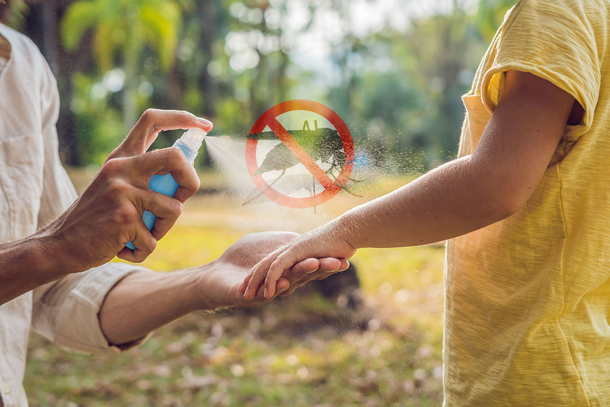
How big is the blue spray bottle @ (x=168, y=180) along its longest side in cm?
Roughly 14.0 centimeters at its longest.
